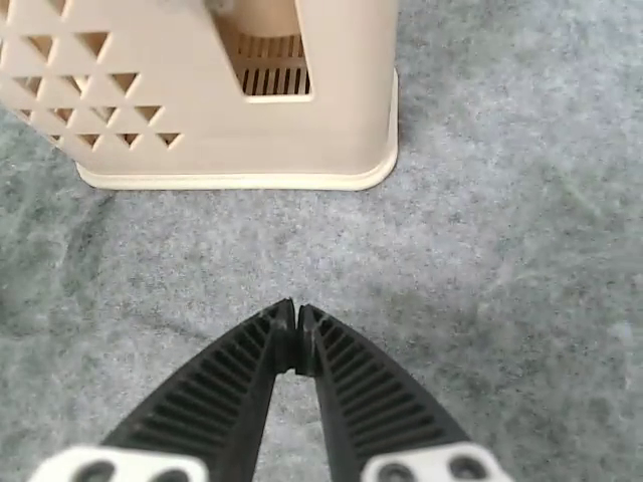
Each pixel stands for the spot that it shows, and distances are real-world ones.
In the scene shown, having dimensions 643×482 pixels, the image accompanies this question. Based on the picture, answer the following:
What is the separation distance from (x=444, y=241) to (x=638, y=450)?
0.299 ft

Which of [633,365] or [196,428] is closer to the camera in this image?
[196,428]

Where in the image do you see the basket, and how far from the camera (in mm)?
(333, 121), 151 mm

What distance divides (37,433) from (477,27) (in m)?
0.25

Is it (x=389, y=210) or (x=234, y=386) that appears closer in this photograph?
(x=234, y=386)

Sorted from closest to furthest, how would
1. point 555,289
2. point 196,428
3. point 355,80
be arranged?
1. point 196,428
2. point 355,80
3. point 555,289

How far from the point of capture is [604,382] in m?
0.15

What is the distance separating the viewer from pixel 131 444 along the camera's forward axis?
7.7 cm

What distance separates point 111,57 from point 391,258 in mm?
117

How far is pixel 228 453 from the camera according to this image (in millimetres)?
80

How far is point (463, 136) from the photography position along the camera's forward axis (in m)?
0.19

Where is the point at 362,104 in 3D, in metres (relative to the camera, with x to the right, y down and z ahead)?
(0.014, -0.041, 0.143)

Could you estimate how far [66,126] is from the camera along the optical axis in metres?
0.16

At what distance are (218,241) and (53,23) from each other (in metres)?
0.10

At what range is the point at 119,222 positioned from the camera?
20.1cm

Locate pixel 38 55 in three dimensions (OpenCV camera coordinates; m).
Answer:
(-0.079, -0.051, 0.130)

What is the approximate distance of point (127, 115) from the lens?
154 millimetres

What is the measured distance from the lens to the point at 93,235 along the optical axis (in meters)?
0.20
